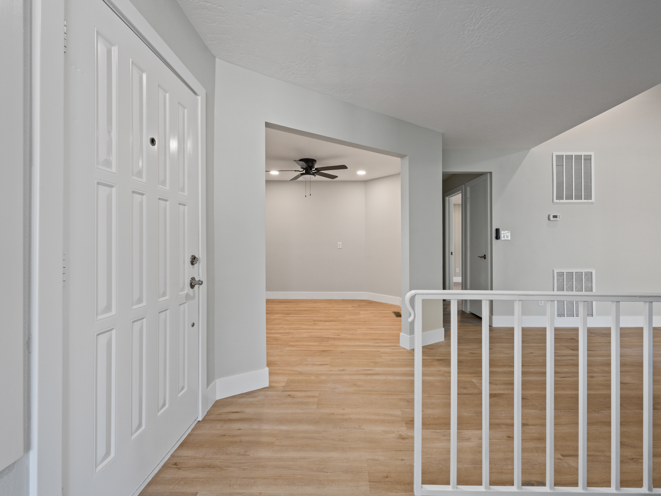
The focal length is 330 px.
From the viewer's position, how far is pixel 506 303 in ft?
14.1

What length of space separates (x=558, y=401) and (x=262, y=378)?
6.82 feet

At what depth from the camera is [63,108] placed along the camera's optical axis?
1029 millimetres

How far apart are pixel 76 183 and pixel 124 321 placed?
0.56 metres

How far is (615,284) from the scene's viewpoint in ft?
13.6

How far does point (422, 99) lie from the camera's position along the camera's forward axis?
288 cm

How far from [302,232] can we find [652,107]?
17.7 ft

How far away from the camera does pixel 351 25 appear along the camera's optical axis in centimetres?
190

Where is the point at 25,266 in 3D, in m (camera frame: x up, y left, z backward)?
(-0.05, 0.84, -0.93)

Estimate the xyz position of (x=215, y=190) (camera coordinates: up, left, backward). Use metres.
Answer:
(0.38, 0.76, -2.23)

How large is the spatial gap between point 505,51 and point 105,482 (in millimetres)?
3033

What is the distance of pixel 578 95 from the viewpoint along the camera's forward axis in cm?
271

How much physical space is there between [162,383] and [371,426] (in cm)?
117

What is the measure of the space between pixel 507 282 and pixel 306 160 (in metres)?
3.22

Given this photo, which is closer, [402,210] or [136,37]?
[136,37]

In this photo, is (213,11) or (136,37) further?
(213,11)

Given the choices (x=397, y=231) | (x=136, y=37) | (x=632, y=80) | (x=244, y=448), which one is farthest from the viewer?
(x=397, y=231)

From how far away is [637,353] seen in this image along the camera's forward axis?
3.16 meters

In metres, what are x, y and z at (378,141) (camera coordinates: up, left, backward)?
(1.04, -0.48, -3.25)

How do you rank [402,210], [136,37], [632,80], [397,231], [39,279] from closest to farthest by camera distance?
[39,279], [136,37], [632,80], [402,210], [397,231]

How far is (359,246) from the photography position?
643 cm

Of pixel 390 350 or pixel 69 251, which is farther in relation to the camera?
pixel 390 350

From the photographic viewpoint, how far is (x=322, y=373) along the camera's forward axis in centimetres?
273
